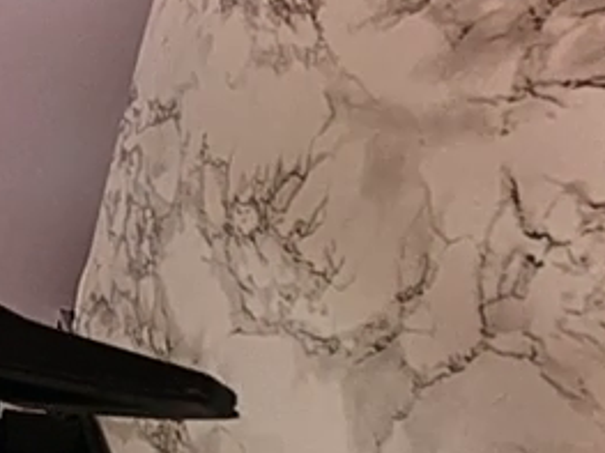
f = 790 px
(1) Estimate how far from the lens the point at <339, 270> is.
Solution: approximately 28.8 cm
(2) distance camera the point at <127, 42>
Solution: approximately 71.7 cm
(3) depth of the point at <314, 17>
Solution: approximately 35.3 cm
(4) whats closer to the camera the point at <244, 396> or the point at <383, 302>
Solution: the point at <383, 302>
